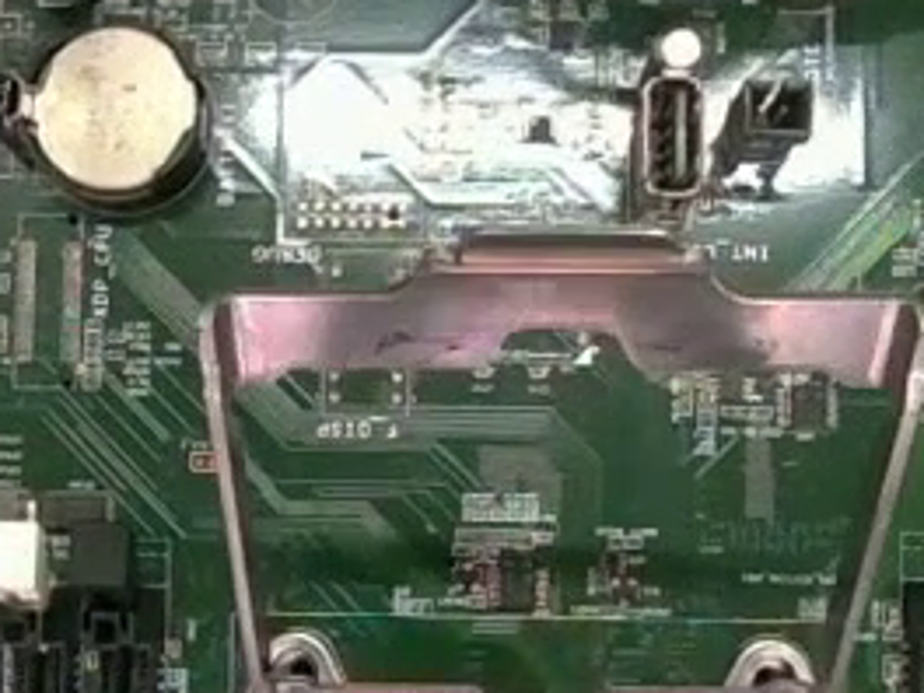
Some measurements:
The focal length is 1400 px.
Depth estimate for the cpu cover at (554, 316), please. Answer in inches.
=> 6.5 in
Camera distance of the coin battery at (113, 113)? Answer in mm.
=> 163 mm
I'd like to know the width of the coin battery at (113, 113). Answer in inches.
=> 0.9 in
